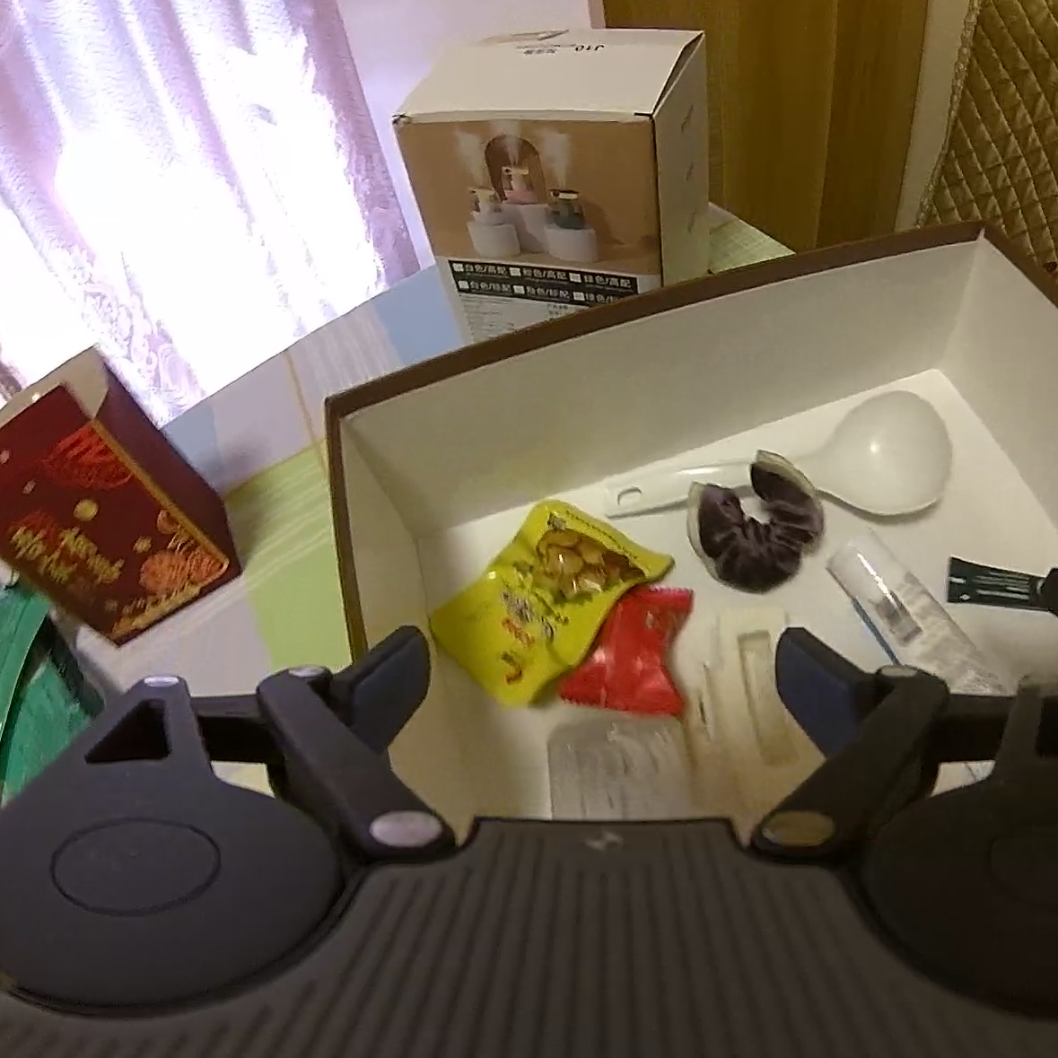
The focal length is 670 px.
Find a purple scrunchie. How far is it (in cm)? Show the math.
Location: (757, 532)
Edges: (697, 554), (819, 496)
Apparent span = √((819 - 697)² + (554 - 496)²) = 135 px
Real span ≈ 6.3 cm
Distance = focal length × real span / apparent span = 670 × 6.3 / 135 = 31.3 cm
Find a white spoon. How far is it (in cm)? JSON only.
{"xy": [878, 460], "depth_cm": 33.8}
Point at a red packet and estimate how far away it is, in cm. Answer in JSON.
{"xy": [632, 659], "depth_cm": 27.8}
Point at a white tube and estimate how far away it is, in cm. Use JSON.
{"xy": [905, 614], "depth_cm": 28.1}
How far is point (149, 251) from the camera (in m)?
1.023
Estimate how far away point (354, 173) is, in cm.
120.2
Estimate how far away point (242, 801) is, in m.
0.058
